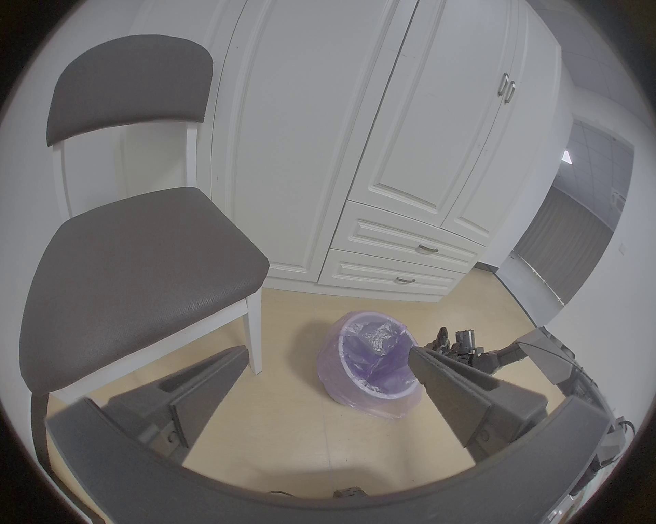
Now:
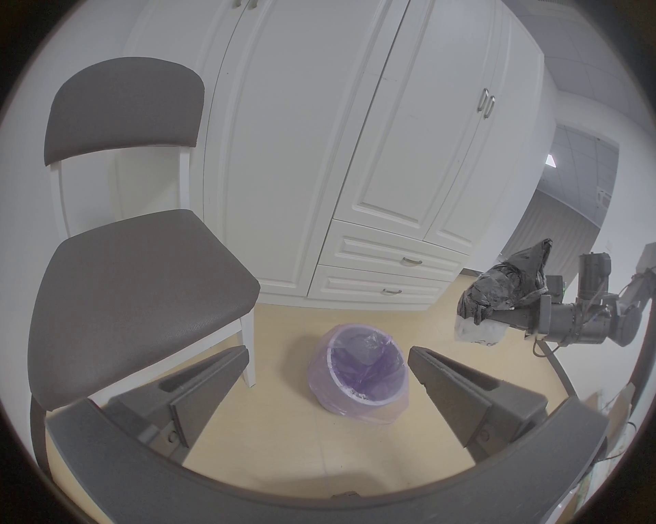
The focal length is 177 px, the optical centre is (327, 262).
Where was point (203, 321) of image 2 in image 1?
[203, 300]
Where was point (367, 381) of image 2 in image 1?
[378, 373]
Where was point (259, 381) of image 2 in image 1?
[265, 369]
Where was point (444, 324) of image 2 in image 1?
[456, 318]
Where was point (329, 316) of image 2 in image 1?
[340, 303]
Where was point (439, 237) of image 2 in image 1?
[457, 225]
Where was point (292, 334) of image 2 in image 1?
[301, 320]
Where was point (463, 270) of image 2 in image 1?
[477, 263]
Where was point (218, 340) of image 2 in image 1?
[222, 323]
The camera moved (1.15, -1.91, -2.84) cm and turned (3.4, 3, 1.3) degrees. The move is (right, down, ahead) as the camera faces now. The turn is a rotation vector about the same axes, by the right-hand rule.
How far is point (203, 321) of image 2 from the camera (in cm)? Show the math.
Same point in image 1: (203, 300)
Lens distortion: too large to triangulate
Estimated depth ≈ 17.8 cm
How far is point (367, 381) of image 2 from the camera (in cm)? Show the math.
Same point in image 1: (378, 373)
Lens distortion: too large to triangulate
Estimated depth ≈ 43.2 cm
